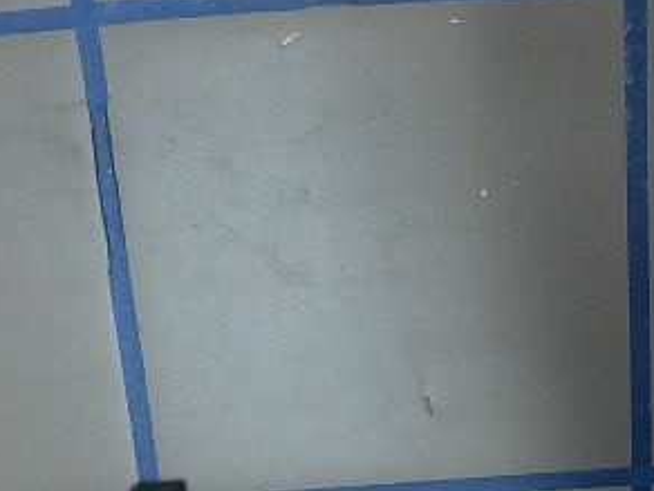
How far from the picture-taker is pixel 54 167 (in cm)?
48.3

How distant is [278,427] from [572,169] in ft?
0.609

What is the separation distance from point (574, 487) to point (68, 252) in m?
0.266

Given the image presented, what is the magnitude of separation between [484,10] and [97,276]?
214 millimetres

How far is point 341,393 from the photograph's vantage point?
503 mm

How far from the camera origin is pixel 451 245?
47.9 centimetres

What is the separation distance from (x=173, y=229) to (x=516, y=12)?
0.598 feet

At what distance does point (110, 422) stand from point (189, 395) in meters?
0.041

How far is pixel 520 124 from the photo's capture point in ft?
1.516

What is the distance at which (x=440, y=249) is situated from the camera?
0.480m

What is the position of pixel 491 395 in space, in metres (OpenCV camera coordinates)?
(0.079, 0.072, 0.497)

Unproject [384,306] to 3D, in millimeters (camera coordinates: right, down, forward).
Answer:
(27, 28, 489)

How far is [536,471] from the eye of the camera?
506mm

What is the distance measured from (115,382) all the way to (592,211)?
238 mm

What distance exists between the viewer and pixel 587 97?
45.7 cm

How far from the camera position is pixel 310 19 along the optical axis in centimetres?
45.7

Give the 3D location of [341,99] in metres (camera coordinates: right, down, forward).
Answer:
(0.007, -0.065, 0.466)

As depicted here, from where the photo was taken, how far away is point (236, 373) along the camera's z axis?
0.504m
